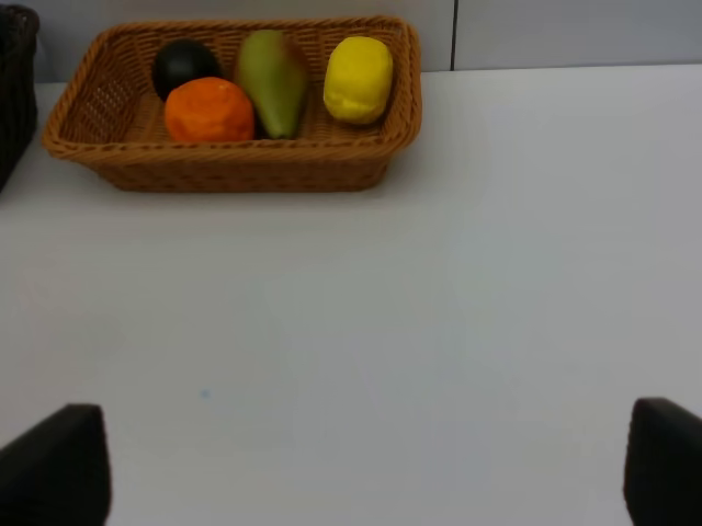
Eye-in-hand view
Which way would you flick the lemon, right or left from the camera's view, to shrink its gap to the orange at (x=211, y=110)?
left
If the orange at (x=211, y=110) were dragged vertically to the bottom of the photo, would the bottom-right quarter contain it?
no
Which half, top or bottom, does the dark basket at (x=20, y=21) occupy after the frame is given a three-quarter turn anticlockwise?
top
